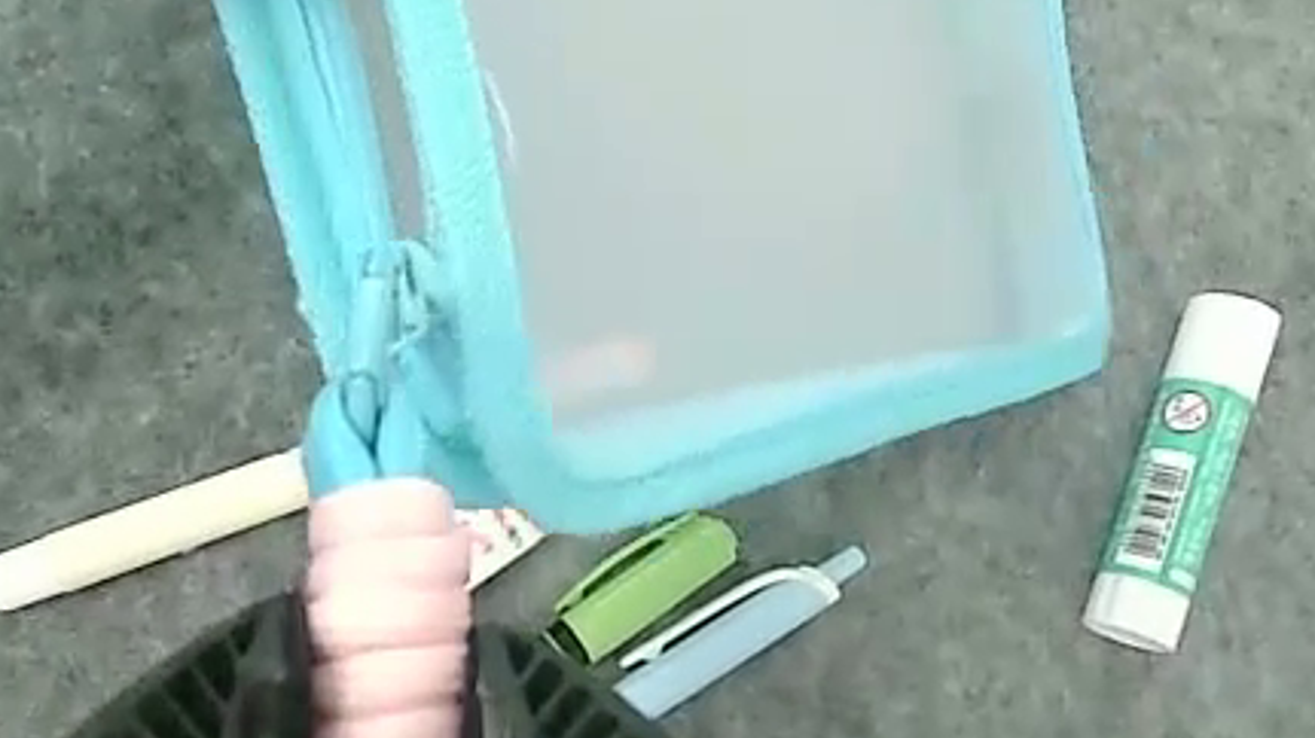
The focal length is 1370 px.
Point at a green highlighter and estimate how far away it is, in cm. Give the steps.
Pixel: (688, 550)
Edge pixels: (619, 553), (663, 616)
Apparent size = sqrt((663 - 619)**2 + (616 - 553)**2) = 77 px
Actual size ~ 1.6 cm
Depth = focal length * actual size / apparent size = 1370 * 1.6 / 77 = 28.5 cm
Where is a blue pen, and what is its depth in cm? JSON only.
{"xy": [776, 602], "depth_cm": 29.6}
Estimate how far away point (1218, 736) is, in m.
0.321
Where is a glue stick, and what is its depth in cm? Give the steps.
Pixel: (1224, 343)
Edge pixels: (1126, 644), (1240, 296)
Apparent size = sqrt((1240 - 1126)**2 + (644 - 296)**2) = 366 px
Actual size ~ 8.3 cm
Depth = focal length * actual size / apparent size = 1370 * 8.3 / 366 = 31.1 cm
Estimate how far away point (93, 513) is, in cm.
27.4
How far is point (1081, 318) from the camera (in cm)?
31.8
